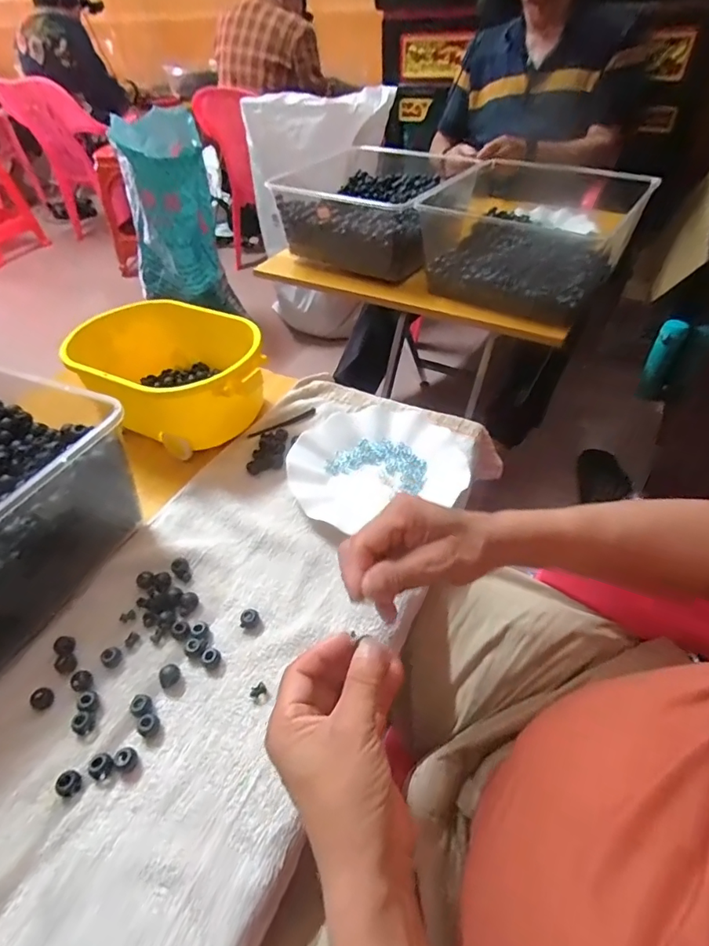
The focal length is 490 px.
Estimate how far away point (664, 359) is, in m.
1.143
